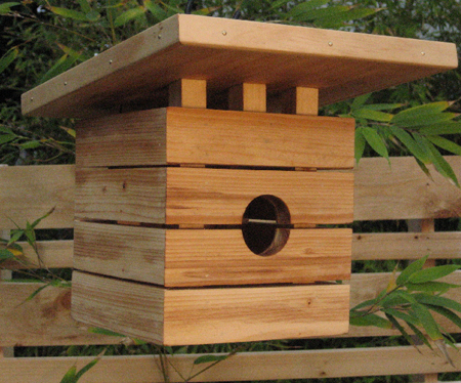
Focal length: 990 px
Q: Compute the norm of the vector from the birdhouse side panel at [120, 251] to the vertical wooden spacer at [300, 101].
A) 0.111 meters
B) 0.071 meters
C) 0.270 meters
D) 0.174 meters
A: D
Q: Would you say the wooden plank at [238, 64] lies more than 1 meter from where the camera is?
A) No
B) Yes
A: A
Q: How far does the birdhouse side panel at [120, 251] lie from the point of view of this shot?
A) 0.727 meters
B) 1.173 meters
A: A
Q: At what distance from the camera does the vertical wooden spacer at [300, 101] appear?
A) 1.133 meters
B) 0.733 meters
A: B
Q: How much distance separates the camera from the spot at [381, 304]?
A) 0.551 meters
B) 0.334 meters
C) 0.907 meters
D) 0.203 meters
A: C
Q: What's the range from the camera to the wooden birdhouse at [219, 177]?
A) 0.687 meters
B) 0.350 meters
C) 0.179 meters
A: A
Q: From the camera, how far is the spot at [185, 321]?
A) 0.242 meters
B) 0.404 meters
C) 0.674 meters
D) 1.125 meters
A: C
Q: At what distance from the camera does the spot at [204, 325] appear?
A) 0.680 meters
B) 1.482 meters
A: A
